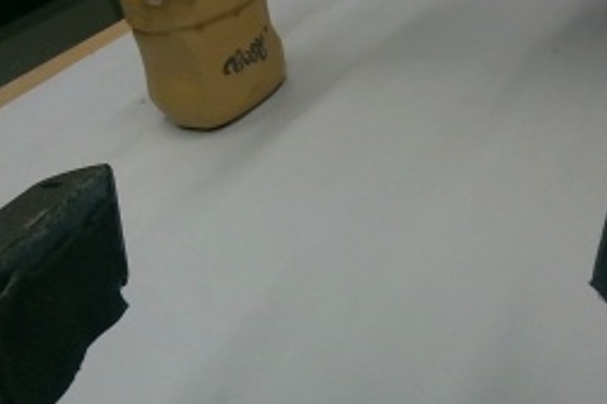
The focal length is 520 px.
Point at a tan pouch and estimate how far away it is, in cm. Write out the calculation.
Position in the image: (208, 39)
Edges: (145, 67), (271, 26)
Apparent size = √((271 − 145)² + (67 − 26)²) = 133 px
Real size ≈ 7.4 cm
Depth = focal length × real size ÷ apparent size = 520 × 7.4 ÷ 133 = 28.9 cm
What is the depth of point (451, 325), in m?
0.175
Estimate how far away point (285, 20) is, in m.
0.408
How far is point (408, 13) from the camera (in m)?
0.372
